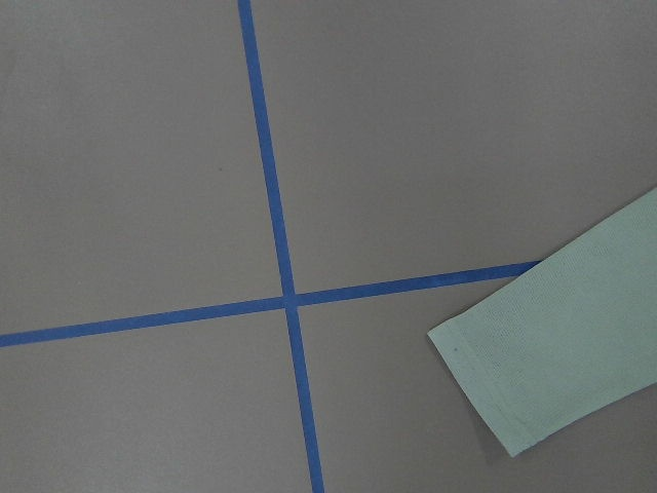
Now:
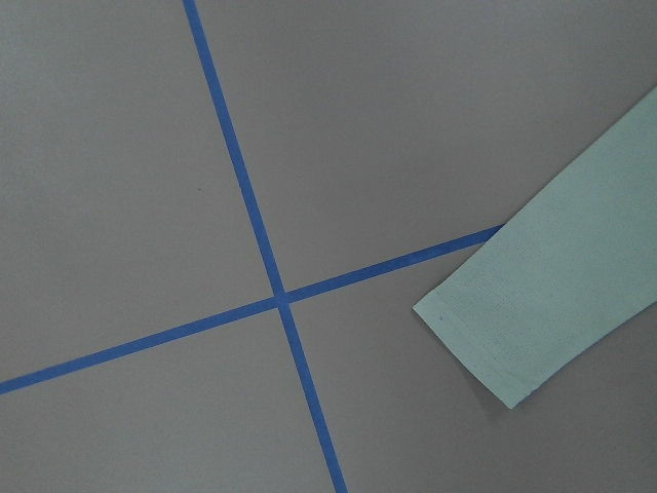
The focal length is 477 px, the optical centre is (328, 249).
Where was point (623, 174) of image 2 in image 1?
out of view
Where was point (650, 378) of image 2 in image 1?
out of view
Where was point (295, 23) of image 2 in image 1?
out of view
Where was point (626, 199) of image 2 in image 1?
out of view
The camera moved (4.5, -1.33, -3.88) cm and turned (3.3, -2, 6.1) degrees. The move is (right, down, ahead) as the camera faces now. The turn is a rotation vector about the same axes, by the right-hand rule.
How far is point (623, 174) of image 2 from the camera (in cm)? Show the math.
In image 1: out of view, so can't triangulate
Depth ≈ 41.1 cm
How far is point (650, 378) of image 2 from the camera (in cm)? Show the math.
In image 1: out of view, so can't triangulate
Depth ≈ 41.4 cm
